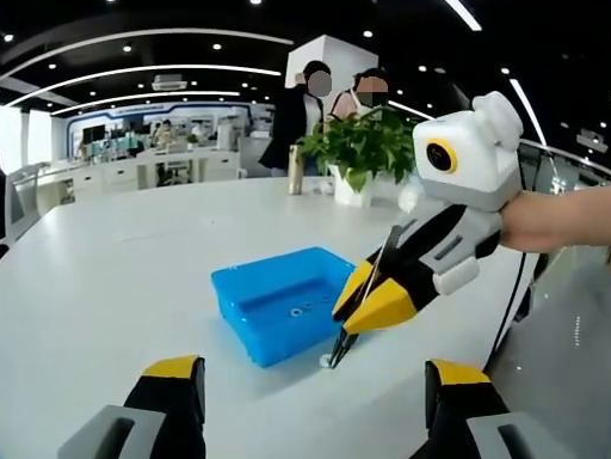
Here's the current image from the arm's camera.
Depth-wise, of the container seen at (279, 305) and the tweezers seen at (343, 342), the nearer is the tweezers.
